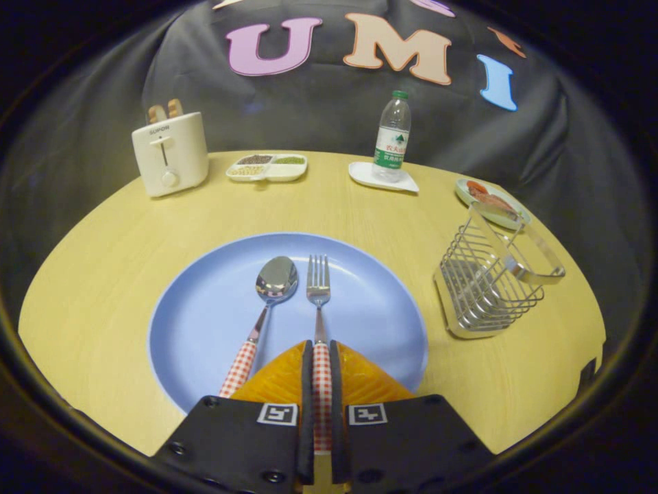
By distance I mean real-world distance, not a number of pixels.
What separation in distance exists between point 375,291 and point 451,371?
106 mm

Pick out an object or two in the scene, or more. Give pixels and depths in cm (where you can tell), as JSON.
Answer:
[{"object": "white toaster", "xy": [170, 154], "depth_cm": 27.2}, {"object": "wire cutlery holder", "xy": [489, 281]}, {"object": "spoon", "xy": [273, 288], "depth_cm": 17.9}, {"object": "fork", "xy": [318, 288], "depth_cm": 18.9}, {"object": "water bottle", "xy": [393, 137]}, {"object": "blue plate", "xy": [204, 309], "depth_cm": 16.1}]

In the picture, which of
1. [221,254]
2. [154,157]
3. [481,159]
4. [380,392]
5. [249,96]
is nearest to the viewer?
[380,392]

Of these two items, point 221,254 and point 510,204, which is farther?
point 510,204

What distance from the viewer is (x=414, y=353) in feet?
0.440

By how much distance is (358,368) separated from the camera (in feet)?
0.330

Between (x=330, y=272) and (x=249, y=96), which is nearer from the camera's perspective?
(x=330, y=272)

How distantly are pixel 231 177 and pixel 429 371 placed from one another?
424 millimetres

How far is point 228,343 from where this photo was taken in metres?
0.142

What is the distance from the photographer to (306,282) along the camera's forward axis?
196mm

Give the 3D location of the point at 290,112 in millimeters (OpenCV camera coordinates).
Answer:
(-111, -460, 550)

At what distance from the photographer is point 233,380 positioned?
0.098 m

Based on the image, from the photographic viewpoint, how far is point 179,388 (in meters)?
0.098

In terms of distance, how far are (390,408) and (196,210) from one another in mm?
348

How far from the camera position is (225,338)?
0.144 meters

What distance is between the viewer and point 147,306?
0.518 ft

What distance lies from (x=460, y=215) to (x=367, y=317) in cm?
31.5

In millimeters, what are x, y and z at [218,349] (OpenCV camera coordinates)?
(-82, 86, 136)
